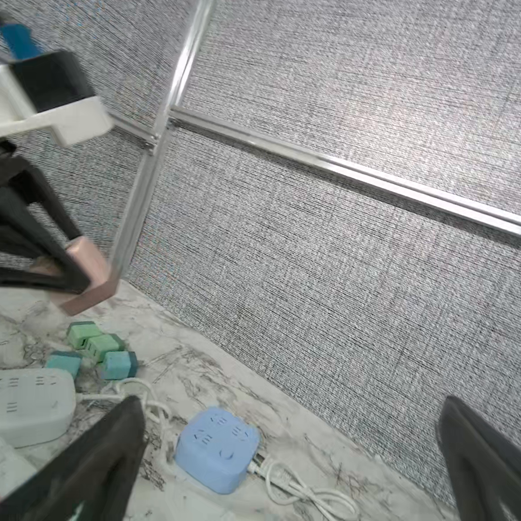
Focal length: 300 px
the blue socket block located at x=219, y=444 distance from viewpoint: 41.1 cm
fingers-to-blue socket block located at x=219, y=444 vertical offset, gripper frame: Down: 32.3 cm
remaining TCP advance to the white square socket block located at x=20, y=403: 17.6 cm
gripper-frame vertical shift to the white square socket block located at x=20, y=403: Down: 22.9 cm
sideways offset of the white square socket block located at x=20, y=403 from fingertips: Left: 33.2 cm
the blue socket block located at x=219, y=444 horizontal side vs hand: Left
